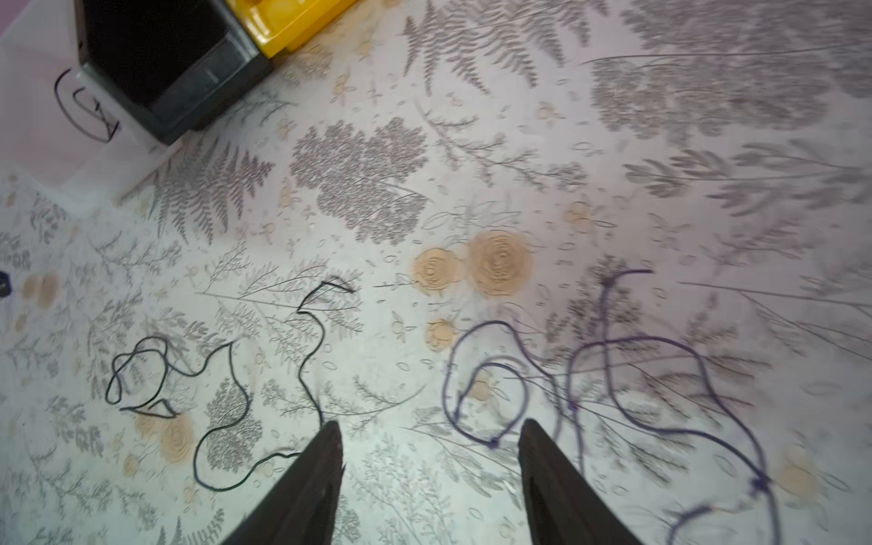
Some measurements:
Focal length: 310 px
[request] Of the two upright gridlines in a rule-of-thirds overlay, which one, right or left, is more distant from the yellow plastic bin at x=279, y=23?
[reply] right
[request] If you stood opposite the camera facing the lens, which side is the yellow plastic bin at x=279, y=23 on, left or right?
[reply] right
